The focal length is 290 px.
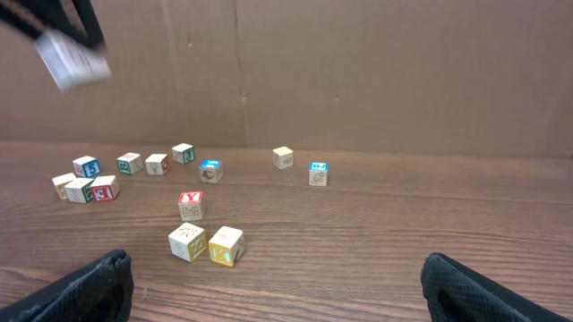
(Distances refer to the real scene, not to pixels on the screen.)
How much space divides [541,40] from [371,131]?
0.316m

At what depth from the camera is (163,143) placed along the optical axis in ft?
2.257

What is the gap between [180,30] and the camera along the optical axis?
56.4 centimetres

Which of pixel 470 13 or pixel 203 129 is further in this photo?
pixel 203 129

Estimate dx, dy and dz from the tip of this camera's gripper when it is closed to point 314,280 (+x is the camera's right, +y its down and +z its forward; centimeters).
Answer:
(3.4, 9.6, 21.9)

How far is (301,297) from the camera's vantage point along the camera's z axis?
0.294 m

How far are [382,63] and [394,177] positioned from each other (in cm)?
21.4

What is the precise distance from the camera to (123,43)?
592 mm

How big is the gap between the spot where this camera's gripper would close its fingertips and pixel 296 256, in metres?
0.265

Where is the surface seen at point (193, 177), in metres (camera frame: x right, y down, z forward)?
(-0.164, 0.033, 0.530)

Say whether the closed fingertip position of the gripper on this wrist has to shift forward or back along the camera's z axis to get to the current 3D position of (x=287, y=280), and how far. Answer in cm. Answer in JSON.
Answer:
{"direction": "forward", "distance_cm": 22.0}

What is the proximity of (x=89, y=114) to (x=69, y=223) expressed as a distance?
0.371 meters

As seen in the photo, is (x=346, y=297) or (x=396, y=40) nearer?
(x=346, y=297)

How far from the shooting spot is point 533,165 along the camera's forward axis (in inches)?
21.40

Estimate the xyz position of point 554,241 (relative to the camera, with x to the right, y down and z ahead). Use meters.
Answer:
(0.339, 0.102, 0.361)

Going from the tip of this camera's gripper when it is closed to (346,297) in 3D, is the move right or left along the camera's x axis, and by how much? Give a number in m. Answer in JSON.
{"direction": "right", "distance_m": 0.063}

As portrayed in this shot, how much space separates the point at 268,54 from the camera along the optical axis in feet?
1.839

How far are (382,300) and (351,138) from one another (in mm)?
379

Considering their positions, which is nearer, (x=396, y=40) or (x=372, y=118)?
(x=396, y=40)

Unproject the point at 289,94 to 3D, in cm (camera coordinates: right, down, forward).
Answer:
(1.2, -13.3, 59.0)

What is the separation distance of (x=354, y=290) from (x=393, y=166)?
1.027 feet

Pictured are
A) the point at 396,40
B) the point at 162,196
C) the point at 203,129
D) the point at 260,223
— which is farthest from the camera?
the point at 203,129

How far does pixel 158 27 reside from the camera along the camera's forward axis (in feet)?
1.858

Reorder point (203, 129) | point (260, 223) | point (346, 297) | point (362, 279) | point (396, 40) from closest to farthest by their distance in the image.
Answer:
1. point (346, 297)
2. point (362, 279)
3. point (260, 223)
4. point (396, 40)
5. point (203, 129)

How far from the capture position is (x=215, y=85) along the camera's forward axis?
60.3cm

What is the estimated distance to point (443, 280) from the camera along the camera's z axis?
0.083 m

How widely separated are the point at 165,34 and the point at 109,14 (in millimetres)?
118
